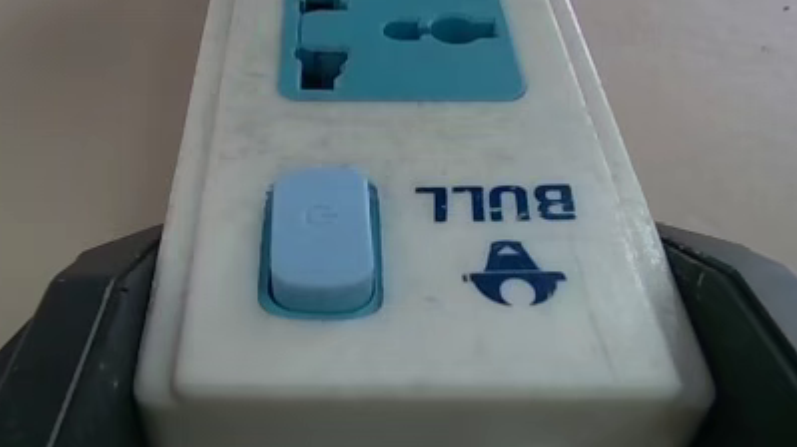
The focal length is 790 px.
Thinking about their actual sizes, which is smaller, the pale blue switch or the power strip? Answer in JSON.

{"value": "pale blue switch"}

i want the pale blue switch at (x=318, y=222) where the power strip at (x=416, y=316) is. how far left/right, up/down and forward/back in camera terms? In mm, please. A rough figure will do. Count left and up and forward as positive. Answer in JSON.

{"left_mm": -10, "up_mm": -9, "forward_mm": -5}

